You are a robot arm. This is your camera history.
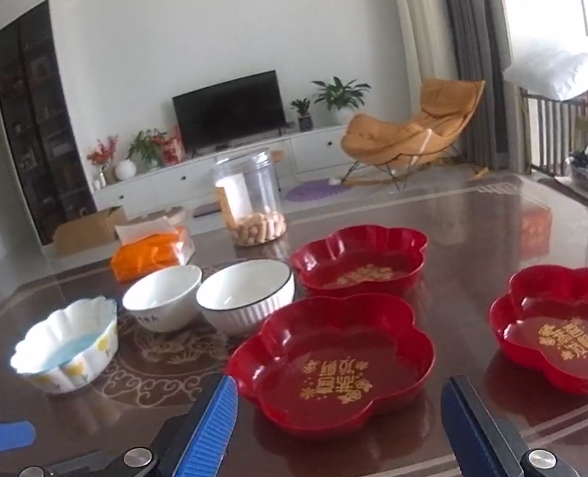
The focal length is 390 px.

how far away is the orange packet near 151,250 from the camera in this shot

The distance from the camera to the orange packet near 151,250 is 0.67 m.

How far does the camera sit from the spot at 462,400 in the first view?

The distance between the lens and the spot at 462,400 in the first view is 0.09 m.

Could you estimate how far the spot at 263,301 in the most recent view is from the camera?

The distance between the camera and the spot at 263,301 in the most recent view comes out to 0.39 m.

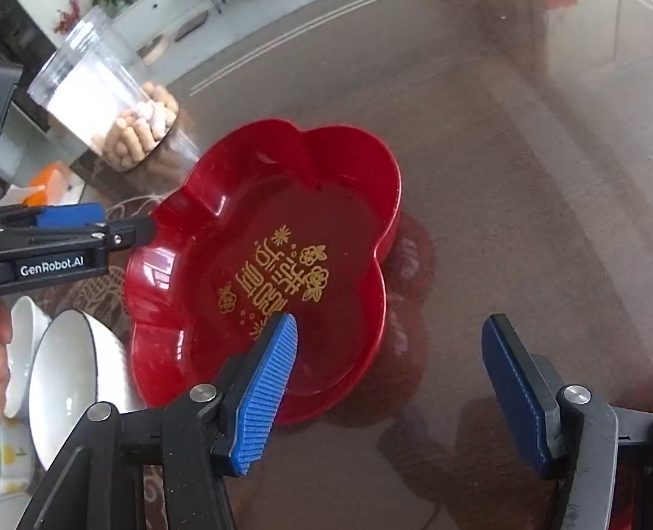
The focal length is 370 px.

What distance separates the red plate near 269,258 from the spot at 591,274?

The distance of the red plate near 269,258 from the spot at 591,274 is about 0.17 m.

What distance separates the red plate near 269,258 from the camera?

The distance from the camera to the red plate near 269,258 is 0.22 m.

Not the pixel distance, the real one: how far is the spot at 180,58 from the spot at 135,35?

The spot at 180,58 and the spot at 135,35 are 0.81 m apart.

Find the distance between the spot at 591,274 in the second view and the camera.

The spot at 591,274 in the second view appears at a camera distance of 0.14 m.

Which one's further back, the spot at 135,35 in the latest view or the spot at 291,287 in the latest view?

From the camera's viewpoint, the farther of the spot at 135,35 in the latest view and the spot at 291,287 in the latest view is the spot at 135,35 in the latest view.

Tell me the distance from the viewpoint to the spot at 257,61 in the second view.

The spot at 257,61 in the second view is at a depth of 0.35 m.

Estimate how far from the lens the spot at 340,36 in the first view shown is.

The camera is separated from the spot at 340,36 in the first view shown by 2.84 m.

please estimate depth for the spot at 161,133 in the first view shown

The spot at 161,133 in the first view shown lies at roughly 3.10 m from the camera.

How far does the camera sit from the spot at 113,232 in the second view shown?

The spot at 113,232 in the second view shown sits 0.19 m from the camera.

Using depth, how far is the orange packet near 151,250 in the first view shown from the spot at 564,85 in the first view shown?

distance from the orange packet near 151,250 in the first view shown to the spot at 564,85 in the first view shown is roughly 1.81 m

